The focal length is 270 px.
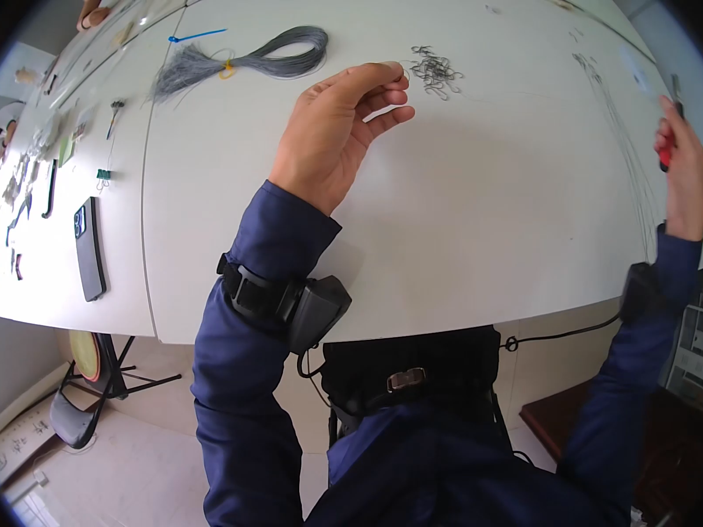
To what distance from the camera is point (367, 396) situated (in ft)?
1.302

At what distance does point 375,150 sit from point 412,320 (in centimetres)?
16.9

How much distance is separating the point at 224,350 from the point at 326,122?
18.8 cm

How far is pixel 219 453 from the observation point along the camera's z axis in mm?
168

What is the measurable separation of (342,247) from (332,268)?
0.070 feet

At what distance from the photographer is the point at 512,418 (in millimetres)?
1028

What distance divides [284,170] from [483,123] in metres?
0.214

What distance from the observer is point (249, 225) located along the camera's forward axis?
180mm

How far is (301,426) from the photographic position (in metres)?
1.452

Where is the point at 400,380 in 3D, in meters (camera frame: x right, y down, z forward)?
(0.076, 0.180, 0.386)

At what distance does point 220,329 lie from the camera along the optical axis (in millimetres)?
197

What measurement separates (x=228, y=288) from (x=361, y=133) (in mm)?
167

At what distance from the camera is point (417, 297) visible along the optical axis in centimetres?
24.9

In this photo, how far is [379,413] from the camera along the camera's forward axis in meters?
0.345

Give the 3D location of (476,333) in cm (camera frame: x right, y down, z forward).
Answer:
(22.1, 12.2, 42.9)

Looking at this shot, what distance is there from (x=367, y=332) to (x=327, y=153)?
172 mm

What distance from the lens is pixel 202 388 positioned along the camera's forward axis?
0.196 metres

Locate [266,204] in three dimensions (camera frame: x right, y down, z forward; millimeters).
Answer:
(-56, -40, 170)
